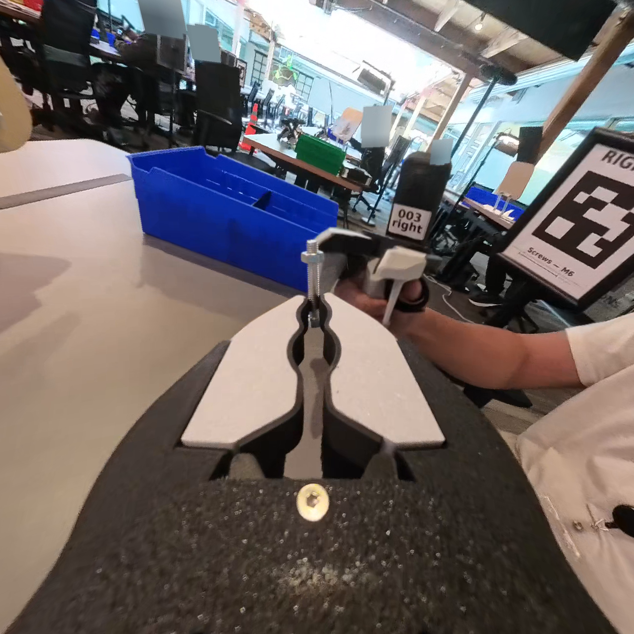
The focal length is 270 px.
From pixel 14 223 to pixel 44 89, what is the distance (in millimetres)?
2773

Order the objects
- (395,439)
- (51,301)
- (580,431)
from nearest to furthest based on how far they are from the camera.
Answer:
(395,439) → (51,301) → (580,431)

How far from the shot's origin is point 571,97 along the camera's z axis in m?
3.033

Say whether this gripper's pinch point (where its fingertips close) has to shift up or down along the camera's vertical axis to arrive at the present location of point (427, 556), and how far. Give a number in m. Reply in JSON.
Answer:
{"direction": "down", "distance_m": 0.048}

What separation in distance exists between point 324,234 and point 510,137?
3006 mm

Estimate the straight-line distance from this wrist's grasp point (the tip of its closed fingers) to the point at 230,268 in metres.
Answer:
0.301

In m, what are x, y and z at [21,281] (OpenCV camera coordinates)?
(-0.290, -0.035, 0.261)

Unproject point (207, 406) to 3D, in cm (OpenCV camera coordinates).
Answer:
(-2.9, 2.4, 7.1)

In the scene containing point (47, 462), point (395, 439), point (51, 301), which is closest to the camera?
point (395, 439)

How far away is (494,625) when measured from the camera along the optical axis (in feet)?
0.120

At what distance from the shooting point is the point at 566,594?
0.137 feet

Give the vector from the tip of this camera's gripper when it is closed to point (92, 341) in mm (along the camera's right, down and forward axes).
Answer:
(-200, 32, 95)

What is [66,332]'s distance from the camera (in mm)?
237

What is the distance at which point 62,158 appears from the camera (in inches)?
19.33

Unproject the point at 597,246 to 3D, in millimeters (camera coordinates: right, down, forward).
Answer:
(603, -151, 572)

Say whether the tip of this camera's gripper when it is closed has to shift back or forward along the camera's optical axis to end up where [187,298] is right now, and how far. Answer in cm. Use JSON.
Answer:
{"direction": "forward", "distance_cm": 18.1}

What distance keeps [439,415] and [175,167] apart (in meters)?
0.525

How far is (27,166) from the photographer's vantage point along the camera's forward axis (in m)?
0.425

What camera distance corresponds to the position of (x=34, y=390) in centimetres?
19.5

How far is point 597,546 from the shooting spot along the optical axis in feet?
1.000

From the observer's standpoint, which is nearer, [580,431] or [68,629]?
[68,629]

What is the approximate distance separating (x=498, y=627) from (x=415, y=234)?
0.288 meters

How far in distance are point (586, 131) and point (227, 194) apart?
5.689 meters

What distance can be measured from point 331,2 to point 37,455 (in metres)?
7.490

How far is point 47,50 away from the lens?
1796 mm

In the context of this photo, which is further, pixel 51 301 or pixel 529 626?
pixel 51 301

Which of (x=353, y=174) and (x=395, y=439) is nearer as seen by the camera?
(x=395, y=439)
